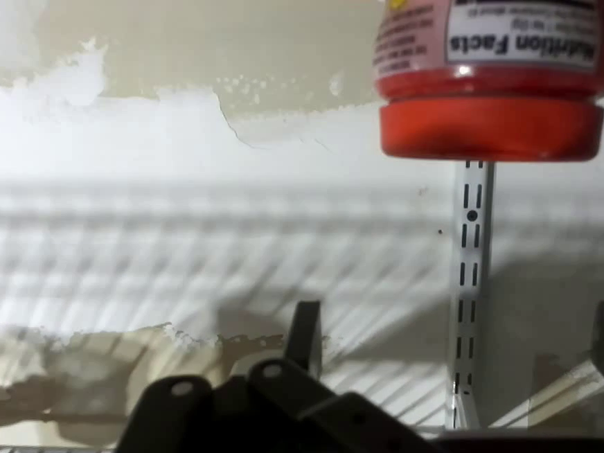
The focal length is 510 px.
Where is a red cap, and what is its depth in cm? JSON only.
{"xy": [491, 129], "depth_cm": 12.5}
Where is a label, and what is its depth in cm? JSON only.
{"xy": [519, 31], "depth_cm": 11.7}
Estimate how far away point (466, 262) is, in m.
0.418
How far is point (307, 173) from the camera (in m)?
0.417
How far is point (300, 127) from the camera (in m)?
0.411
